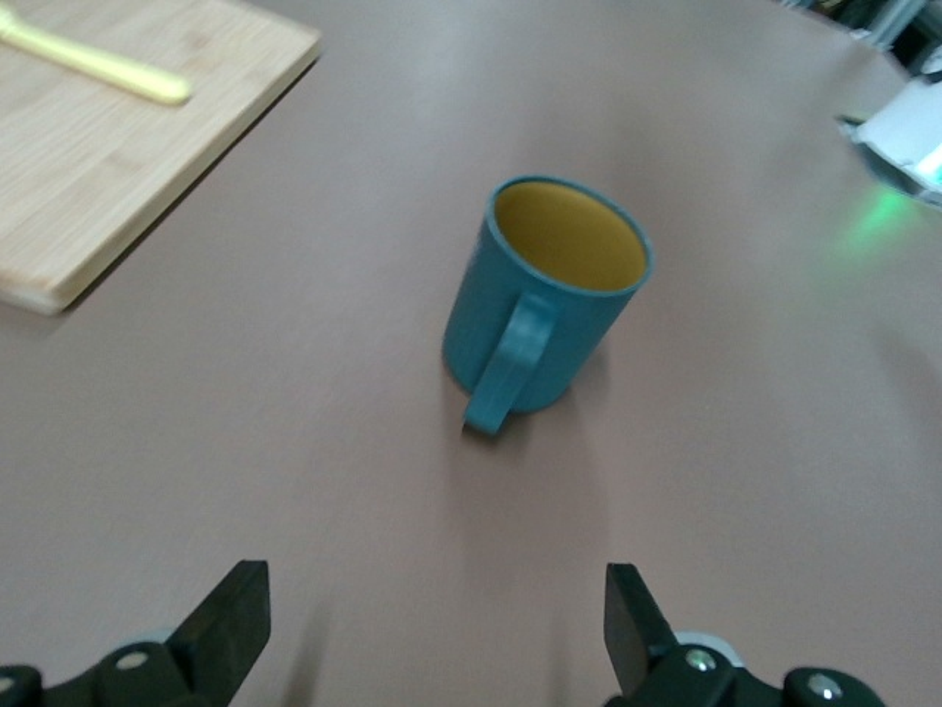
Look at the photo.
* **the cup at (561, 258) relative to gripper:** right 5.6 centimeters / up 10.4 centimeters / forward 15.1 centimeters
